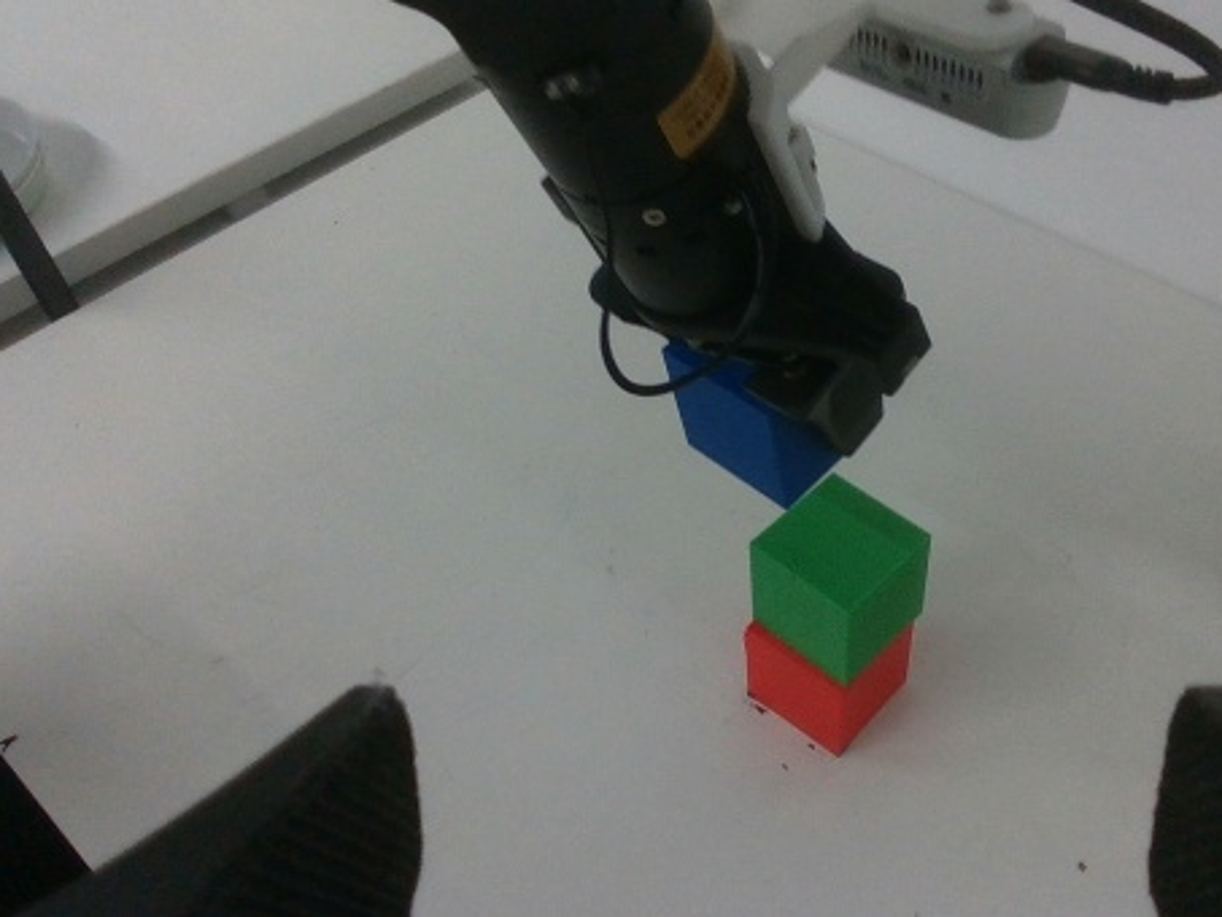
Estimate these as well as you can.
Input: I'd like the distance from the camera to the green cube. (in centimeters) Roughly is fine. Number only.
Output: 46
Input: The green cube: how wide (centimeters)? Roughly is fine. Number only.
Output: 7
